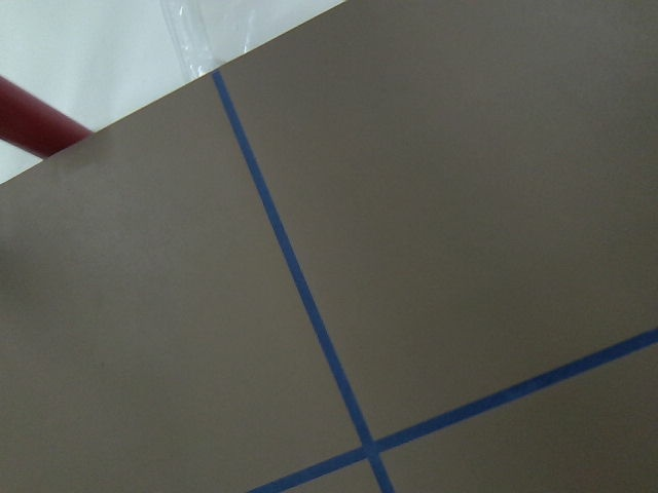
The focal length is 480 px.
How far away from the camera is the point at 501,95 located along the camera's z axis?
0.418 metres

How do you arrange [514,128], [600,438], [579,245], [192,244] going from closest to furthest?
[600,438]
[579,245]
[514,128]
[192,244]

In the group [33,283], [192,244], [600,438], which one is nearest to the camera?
[600,438]

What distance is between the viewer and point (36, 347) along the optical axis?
18.57 inches

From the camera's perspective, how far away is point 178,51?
63.4cm

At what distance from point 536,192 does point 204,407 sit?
337 millimetres

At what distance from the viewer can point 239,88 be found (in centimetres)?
48.1

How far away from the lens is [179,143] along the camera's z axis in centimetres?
48.3

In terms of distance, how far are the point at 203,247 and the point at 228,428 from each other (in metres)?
0.166

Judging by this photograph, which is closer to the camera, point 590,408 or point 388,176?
point 590,408

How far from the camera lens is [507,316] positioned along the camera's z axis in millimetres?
379

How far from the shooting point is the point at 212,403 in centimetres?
41.9

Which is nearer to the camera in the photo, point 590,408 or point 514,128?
point 590,408

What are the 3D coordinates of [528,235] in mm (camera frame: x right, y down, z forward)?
(162, -11, 388)

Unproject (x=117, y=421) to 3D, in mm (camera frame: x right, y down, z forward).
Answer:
(-193, 158, 436)

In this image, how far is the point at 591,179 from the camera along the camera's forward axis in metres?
0.386

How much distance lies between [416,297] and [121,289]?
0.924ft

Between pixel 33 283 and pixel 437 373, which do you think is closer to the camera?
pixel 437 373

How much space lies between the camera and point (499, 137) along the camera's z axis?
411 mm

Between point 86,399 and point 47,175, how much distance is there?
242mm

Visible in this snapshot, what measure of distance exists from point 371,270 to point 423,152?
0.115 metres

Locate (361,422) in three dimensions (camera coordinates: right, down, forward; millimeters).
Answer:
(26, 141, 388)

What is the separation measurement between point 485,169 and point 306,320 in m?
0.201
